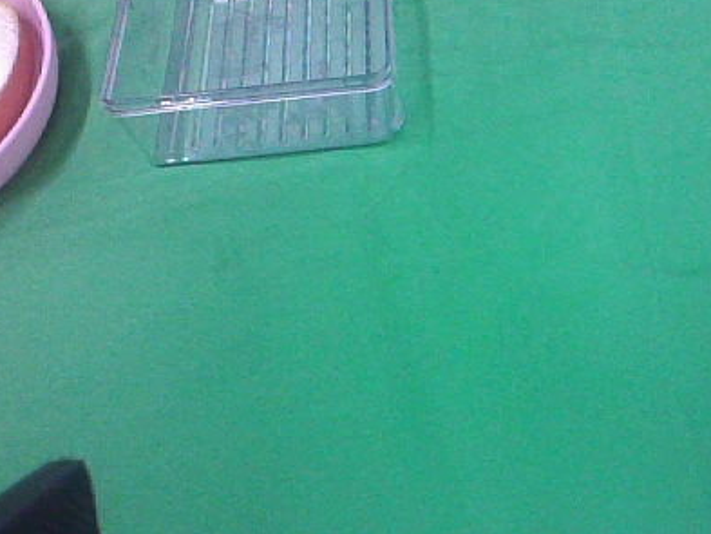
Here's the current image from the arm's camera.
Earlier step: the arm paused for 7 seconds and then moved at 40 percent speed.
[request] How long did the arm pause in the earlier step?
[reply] 7 seconds
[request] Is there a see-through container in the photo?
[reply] Yes, there is a clear plastic container near the top.
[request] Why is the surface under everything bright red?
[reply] The surface is actually green, not red.
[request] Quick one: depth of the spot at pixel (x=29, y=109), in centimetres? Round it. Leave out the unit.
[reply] 45
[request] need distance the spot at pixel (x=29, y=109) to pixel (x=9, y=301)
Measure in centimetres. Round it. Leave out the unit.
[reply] 9
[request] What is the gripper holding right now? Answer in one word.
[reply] Nothing
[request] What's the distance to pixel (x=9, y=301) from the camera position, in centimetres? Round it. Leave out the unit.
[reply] 42
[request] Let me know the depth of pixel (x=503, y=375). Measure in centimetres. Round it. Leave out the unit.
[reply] 36
